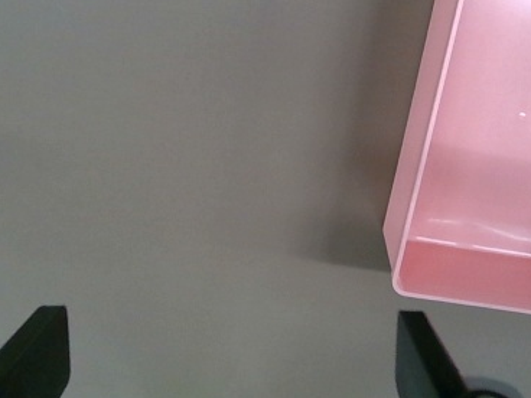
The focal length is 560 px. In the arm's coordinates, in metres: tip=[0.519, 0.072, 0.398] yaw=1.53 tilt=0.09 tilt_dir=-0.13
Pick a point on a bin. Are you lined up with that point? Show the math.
Bin: at (423, 160)
Where the gripper would land: (263, 96)
Error right in the image ≈ 0.135 m
Error up in the image ≈ -0.040 m
Image right, in the arm's axes = (cos(yaw), sin(yaw)) = (cos(1.53), sin(1.53)) = (0.041, 0.999)
Image up, in the arm's axes = (-sin(yaw), cos(yaw)) = (-0.999, 0.041)
Move = error right × image right + error up × image up = 0.135 × (0.041, 0.999) + (-0.040) × (-0.999, 0.041) = (0.045, 0.133) m
Target = tip + move = (0.519, 0.072) + (0.045, 0.133) = (0.564, 0.205) m
Distance to move = √(0.045² + 0.133²) = 0.140 m
Lined up (within 0.02 m)? 0.140 ≥ 0.02, so no
